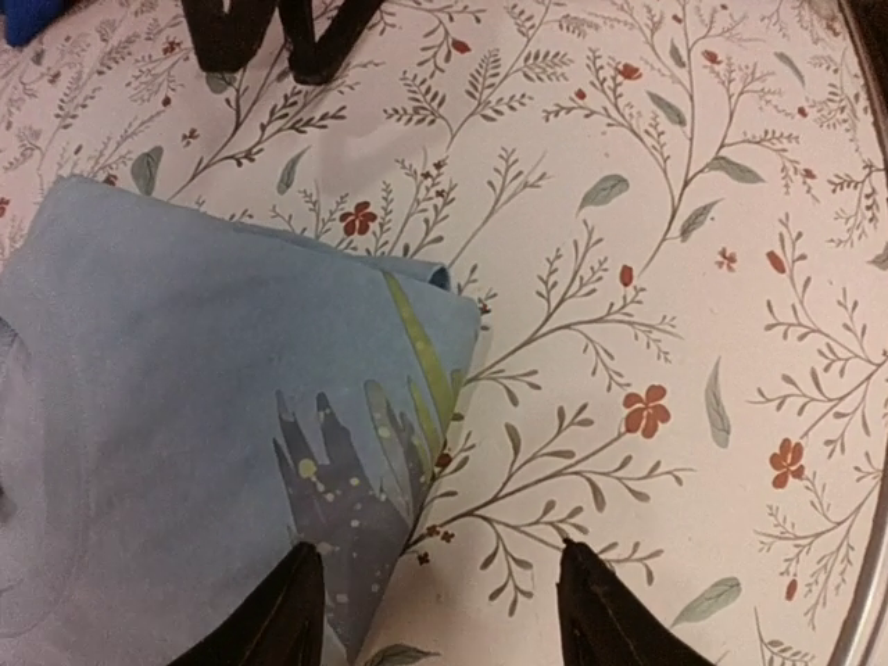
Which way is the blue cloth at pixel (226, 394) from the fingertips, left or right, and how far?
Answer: 6.5 cm left.
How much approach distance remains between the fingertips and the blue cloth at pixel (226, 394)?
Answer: Approx. 4.8 cm.
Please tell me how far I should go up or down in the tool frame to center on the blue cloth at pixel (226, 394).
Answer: 1.2 cm up.
